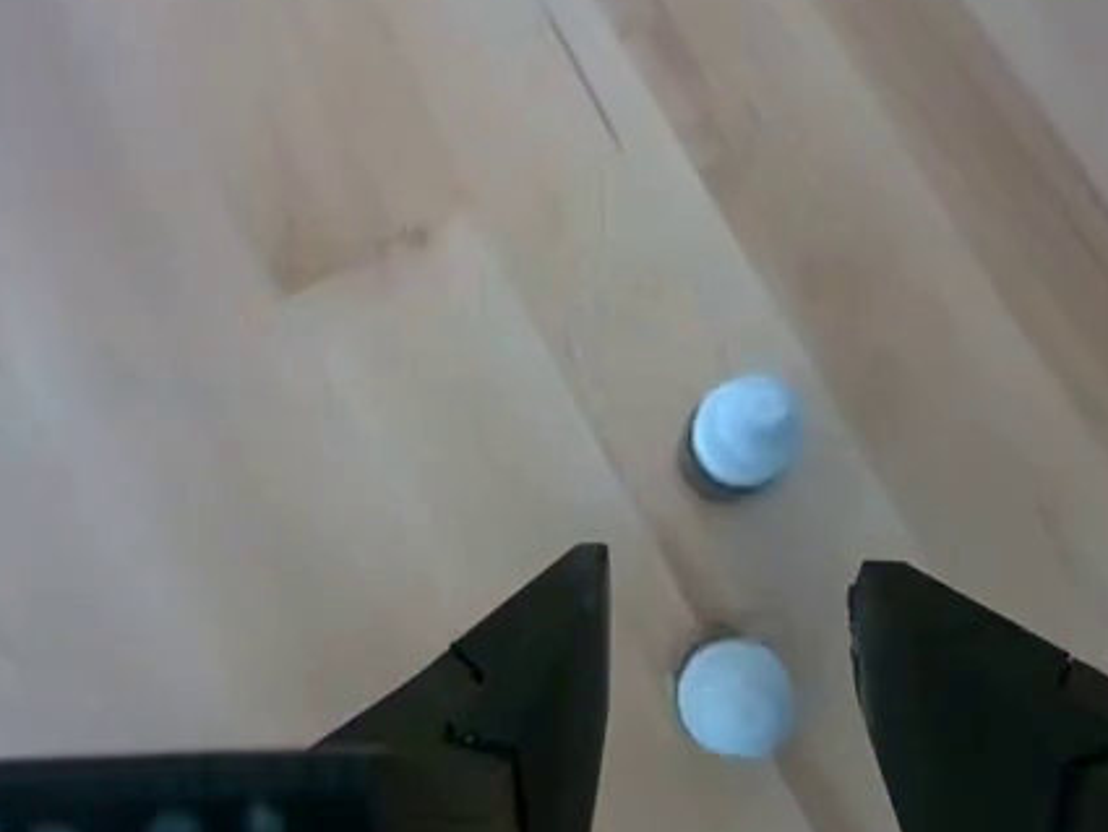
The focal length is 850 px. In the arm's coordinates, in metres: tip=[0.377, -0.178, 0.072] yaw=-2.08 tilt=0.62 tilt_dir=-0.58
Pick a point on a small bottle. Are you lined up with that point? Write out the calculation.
Small bottle: at (741, 447)
Going straight down, the gripper lands at: (703, 614)
Offset right in the picture ≈ 0.003 m
Offset up in the picture ≈ 0.023 m
Picture right, in the arm's axes = (cos(yaw), sin(yaw)) = (cos(-2.08), sin(-2.08)) = (-0.487, -0.873)
Picture up, in the arm's axes = (-sin(yaw), cos(yaw)) = (0.873, -0.487)
Move = offset right × picture right + offset up × picture up = 0.003 × (-0.487, -0.873) + 0.023 × (0.873, -0.487) = (0.019, -0.014) m
New position = tip + move = (0.377, -0.178) + (0.019, -0.014) = (0.396, -0.192) m
Length of the move = √(0.019² + (-0.014)²) = 0.024 m
Lined up (within 0.02 m)? 0.024 ≥ 0.02, so no
